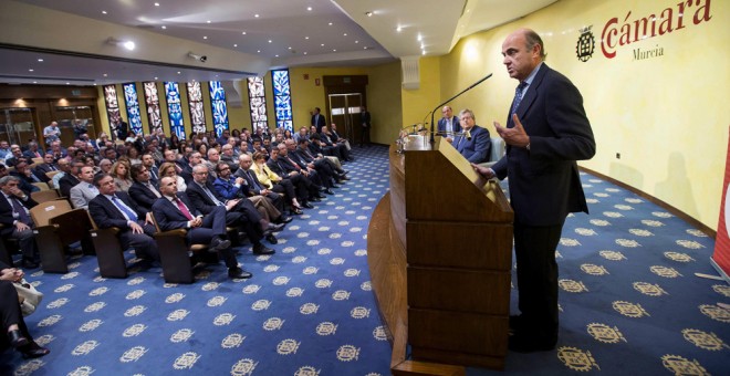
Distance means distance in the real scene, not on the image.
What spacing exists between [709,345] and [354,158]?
33.6 feet

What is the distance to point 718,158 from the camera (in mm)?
3783

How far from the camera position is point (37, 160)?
905cm

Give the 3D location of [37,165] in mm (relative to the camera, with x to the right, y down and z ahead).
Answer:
(-6680, -462, 7445)

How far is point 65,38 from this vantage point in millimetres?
6773

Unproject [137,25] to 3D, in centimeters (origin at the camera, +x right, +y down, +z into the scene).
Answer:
(-492, -351, 791)

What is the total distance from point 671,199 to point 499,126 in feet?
14.2

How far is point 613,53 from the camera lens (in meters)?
5.74

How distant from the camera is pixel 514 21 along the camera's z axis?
8.92 metres

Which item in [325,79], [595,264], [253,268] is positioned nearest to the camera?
[595,264]

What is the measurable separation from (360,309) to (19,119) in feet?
62.0

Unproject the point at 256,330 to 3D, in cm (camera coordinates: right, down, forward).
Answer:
(-80, 104, 268)

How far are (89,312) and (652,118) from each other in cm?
681

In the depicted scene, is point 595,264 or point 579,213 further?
point 579,213

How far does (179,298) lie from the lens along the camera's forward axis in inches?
129

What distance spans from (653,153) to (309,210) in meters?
4.99

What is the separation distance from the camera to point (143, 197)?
414 cm

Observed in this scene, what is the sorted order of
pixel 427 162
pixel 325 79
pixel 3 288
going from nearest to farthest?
pixel 427 162
pixel 3 288
pixel 325 79

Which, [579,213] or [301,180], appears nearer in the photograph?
[579,213]

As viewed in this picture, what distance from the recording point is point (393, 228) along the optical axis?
3406mm

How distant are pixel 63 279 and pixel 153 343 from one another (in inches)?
85.4

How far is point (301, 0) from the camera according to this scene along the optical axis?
649 cm
